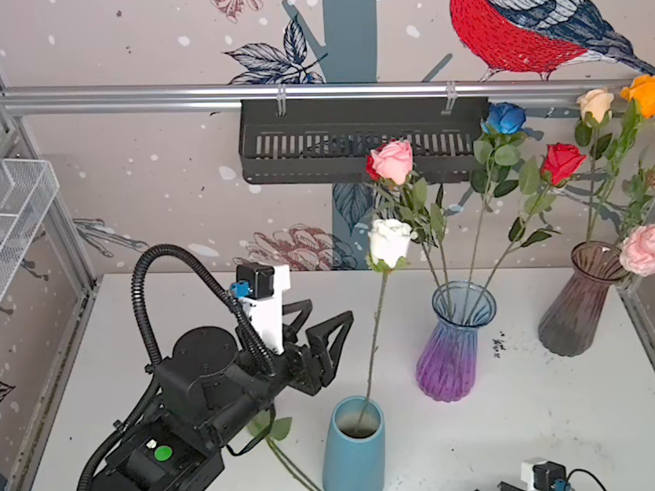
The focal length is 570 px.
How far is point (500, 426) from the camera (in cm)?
100.6
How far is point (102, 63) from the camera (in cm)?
94.5
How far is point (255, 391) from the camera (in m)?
0.570
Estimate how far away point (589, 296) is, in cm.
100.3
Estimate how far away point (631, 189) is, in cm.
91.9
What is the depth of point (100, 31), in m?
0.918
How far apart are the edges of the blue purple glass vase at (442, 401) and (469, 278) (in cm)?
24.1
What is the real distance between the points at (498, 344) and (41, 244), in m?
0.933
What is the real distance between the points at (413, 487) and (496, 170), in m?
0.518
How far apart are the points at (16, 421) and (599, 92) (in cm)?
113.5
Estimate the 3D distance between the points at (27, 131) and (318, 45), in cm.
54.1
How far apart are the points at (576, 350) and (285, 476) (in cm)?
59.6
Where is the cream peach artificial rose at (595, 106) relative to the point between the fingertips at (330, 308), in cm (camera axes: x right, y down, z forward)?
42.0, -32.7, 23.4
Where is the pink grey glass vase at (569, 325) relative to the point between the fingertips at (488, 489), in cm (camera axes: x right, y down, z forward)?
22.6, -23.3, 26.6
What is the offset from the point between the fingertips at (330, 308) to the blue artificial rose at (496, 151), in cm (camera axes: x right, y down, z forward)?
24.9, -24.0, 18.5
